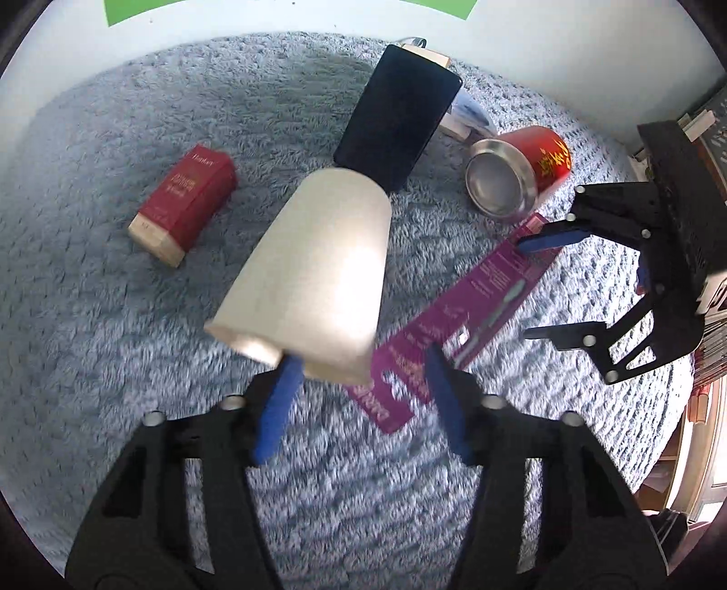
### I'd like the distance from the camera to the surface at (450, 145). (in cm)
Around 21.6 cm.

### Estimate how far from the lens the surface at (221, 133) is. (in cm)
Around 17.2 cm.

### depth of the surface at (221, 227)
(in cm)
Around 15.2 cm.

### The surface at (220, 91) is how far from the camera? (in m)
Around 0.186 m.

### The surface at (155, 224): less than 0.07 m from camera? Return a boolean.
False

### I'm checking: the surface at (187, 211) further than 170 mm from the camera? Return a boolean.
False

